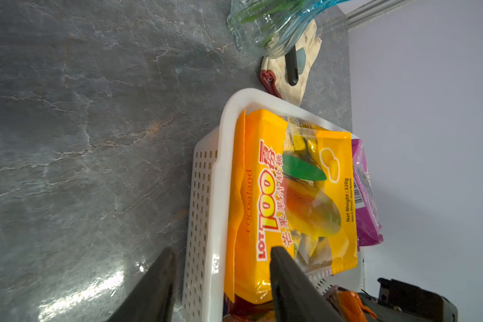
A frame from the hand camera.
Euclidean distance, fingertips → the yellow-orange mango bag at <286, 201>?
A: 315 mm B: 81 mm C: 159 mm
B

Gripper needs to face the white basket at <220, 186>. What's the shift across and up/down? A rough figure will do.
left 1 mm and up 2 mm

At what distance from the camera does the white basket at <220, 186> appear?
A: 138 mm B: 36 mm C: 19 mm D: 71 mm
A

